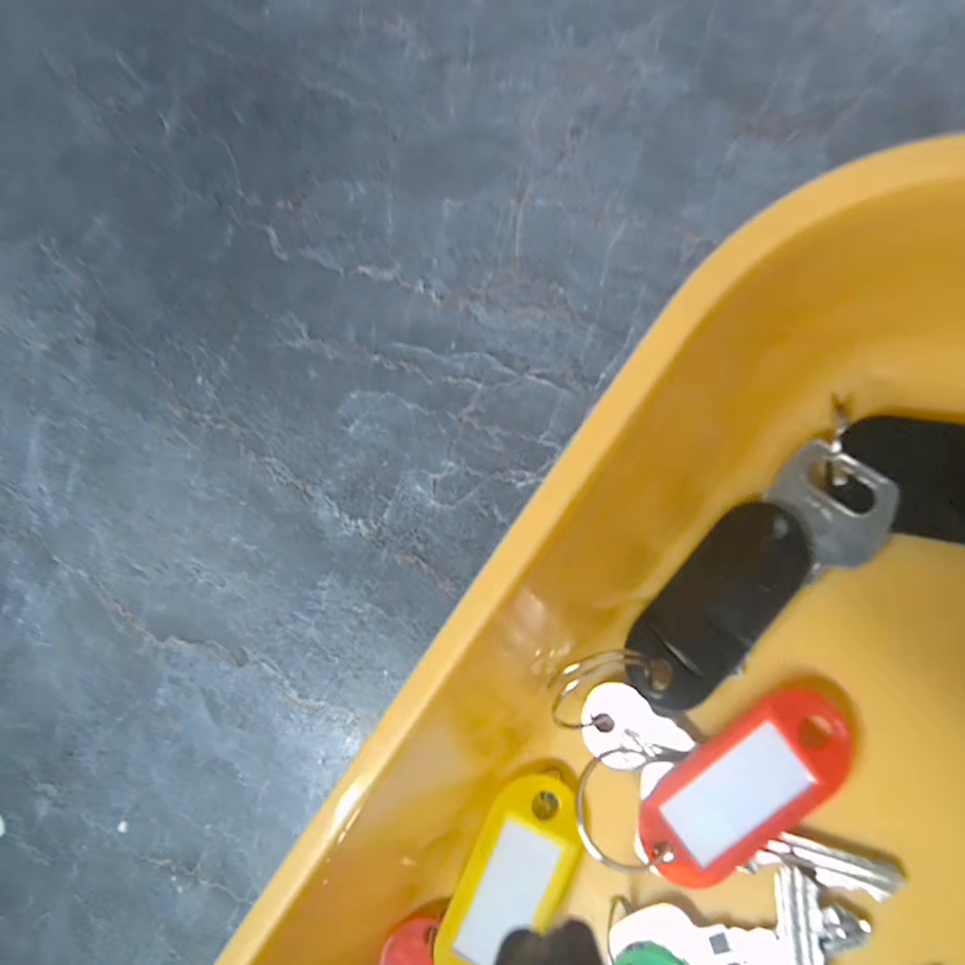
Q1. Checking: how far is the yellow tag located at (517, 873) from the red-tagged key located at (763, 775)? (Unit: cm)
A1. approx. 5.9 cm

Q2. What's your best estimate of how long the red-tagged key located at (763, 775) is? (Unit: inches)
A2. approx. 2.0 in

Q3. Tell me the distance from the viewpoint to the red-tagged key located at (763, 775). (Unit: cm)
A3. approx. 16.6 cm

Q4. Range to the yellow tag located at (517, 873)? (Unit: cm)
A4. approx. 18.0 cm

